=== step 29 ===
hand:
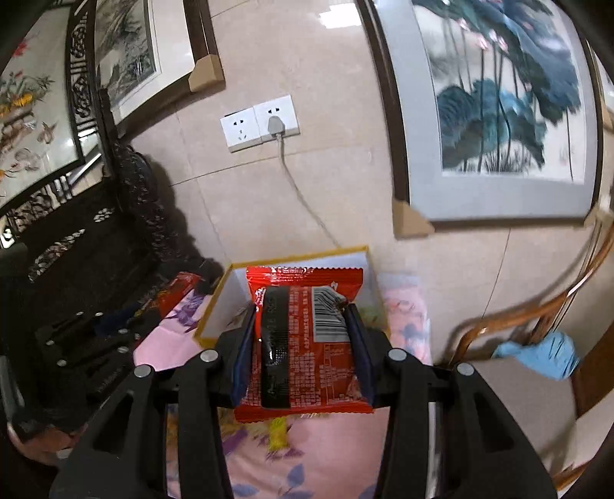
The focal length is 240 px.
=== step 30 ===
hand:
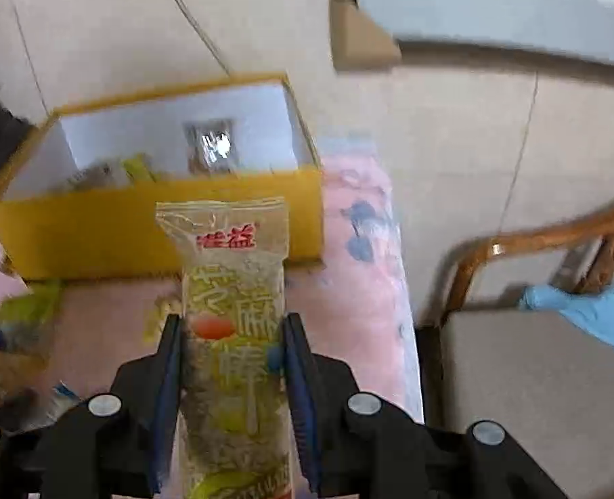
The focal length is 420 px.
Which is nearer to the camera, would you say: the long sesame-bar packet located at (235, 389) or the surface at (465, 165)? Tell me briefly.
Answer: That's the long sesame-bar packet located at (235, 389).
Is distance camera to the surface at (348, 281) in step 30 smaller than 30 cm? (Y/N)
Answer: N.
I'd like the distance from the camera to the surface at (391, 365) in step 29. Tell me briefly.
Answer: I'd say 7.0 cm.
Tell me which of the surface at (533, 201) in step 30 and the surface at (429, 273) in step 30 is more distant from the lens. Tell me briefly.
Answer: The more distant is the surface at (429, 273) in step 30.
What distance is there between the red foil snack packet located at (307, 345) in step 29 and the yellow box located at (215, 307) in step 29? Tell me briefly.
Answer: Best guess: 40.4 cm.
